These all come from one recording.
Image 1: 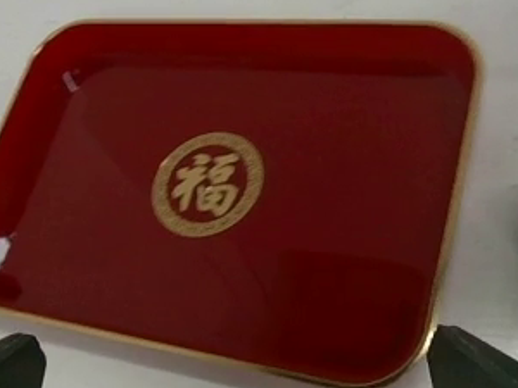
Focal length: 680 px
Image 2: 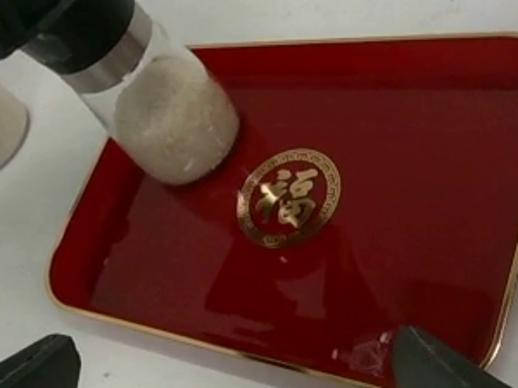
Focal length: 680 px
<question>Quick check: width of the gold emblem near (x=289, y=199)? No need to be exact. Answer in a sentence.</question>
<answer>The breadth of the gold emblem near (x=289, y=199) is about 0.05 m.</answer>
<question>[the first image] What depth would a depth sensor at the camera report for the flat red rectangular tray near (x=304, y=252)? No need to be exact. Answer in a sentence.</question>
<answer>The depth at the flat red rectangular tray near (x=304, y=252) is 0.29 m.</answer>
